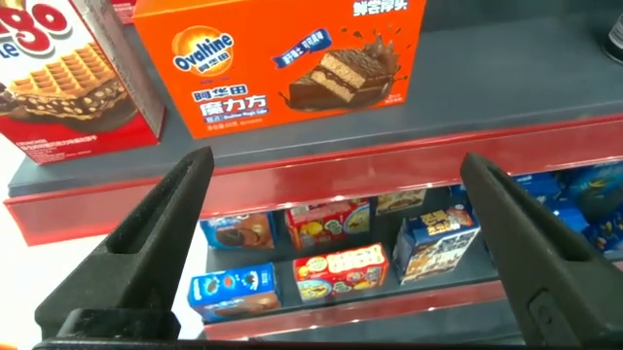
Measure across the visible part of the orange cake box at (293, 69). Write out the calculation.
Actual size: about 17.5 cm
Edge pixels: (157, 69), (411, 69)
Apparent size = 411 - 157 = 254 px
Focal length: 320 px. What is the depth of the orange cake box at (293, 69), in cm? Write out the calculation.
Depth = focal length * actual size / apparent size = 320 * 17.5 / 254 = 22.0 cm
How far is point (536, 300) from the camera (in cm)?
8.2
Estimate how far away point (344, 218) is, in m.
0.590
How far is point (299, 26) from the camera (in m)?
0.196
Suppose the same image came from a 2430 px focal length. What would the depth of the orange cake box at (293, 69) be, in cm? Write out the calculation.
Depth = focal length * actual size / apparent size = 2430 * 17.5 / 254 = 167.4 cm
